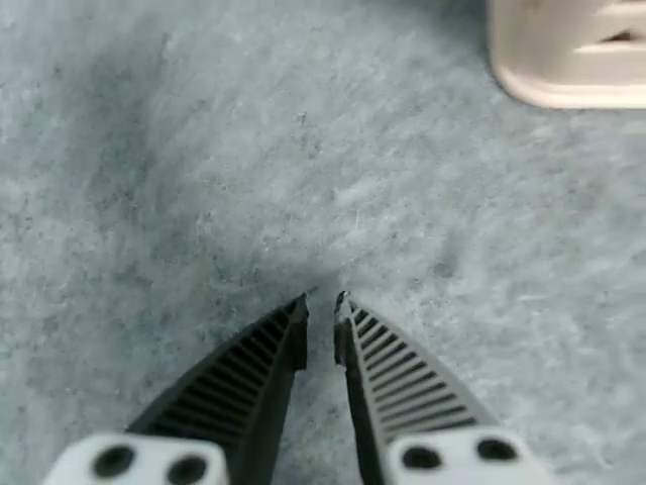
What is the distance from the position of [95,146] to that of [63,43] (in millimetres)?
38

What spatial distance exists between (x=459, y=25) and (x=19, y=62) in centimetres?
14.5

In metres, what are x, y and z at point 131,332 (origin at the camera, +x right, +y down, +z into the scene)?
(-0.059, 0.028, 0.140)

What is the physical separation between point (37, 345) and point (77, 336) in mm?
15

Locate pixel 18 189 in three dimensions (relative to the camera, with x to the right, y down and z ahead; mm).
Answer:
(-102, -18, 152)

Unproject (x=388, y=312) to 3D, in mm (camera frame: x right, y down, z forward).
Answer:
(18, 19, 125)

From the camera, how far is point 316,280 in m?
0.130

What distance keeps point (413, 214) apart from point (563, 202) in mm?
38

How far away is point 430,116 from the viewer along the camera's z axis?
0.128 meters

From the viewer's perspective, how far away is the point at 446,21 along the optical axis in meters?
0.129

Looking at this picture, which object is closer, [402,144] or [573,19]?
[573,19]

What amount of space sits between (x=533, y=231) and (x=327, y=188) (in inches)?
2.23

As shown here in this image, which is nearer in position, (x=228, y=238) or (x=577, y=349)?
(x=577, y=349)

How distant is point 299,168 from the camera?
134mm

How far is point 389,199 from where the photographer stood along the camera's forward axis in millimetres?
128

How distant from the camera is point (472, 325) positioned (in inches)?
4.78

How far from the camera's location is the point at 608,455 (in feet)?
0.362

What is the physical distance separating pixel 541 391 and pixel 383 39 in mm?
105

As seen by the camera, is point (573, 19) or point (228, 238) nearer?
point (573, 19)

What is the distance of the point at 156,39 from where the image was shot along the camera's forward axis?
146 millimetres

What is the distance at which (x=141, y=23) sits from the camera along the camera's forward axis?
0.148 meters
